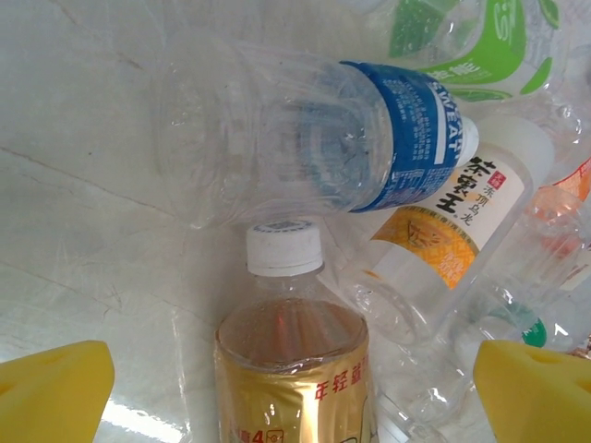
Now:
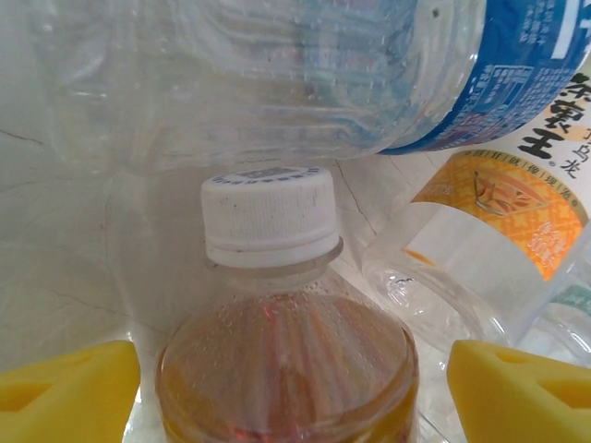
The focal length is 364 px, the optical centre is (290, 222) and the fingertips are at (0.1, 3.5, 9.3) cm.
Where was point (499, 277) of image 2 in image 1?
[421, 287]
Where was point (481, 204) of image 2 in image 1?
[411, 241]
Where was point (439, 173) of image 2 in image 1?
[388, 221]
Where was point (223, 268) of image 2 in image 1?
[259, 277]
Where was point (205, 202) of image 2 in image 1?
[249, 241]
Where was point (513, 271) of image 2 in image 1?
[430, 283]
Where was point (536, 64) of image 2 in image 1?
[425, 167]
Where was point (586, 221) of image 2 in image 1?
[477, 252]
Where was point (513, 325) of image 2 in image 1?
[431, 318]
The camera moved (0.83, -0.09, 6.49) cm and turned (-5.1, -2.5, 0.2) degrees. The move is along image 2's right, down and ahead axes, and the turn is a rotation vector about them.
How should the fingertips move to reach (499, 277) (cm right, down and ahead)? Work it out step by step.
In image 1: (421, 287)
Lens distortion: small
Corrected for the turn = (421, 287) rotated by (5.1, 2.5, -0.2) degrees = (438, 254)
Shift in x = 438 - 499 = -61 px
Pixels from centre = 438 - 290 = 148 px
Depth = (focal length * move right - pixels from centre * move ahead) / shift = (364 * 0.83 - 148 * 6.49) / (-61) = (302.12 - 960.52) / (-61) = -658.4 / (-61) = 10.8 cm
Right of the camera = (x - centre x) * depth / focal length = (499 - 290) * 10.8 / 364 = 6.2 cm
Down from the camera = (y - centre y) * depth / focal length = (277 - 222) * 10.8 / 364 = 1.6 cm
From the fingertips = (right, down, depth) - fingertips = (6.2, 1.6, 10.8) - (0.1, 3.5, 9.3) = (6.1, -1.9, 1.5) cm
Between the fingers? no
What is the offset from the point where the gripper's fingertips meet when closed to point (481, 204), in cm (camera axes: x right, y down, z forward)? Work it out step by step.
In image 1: (411, 241)
Lens distortion: small
Corrected for the turn = (411, 241) rotated by (5.1, 2.5, -0.2) degrees = (429, 208)
Shift in x = 429 - 481 = -52 px
Pixels from centre = 429 - 290 = 139 px
Depth = (focal length * move right - pixels from centre * move ahead) / shift = (364 * 0.83 - 139 * 6.49) / (-52) = (302.12 - 902.11) / (-52) = -599.99 / (-52) = 11.5 cm
Right of the camera = (x - centre x) * depth / focal length = (481 - 290) * 11.5 / 364 = 6.0 cm
Down from the camera = (y - centre y) * depth / focal length = (204 - 222) * 11.5 / 364 = -0.6 cm
From the fingertips = (right, down, depth) - fingertips = (6.0, -0.6, 11.5) - (0.1, 3.5, 9.3) = (5.9, -4.1, 2.2) cm
Between the fingers? no
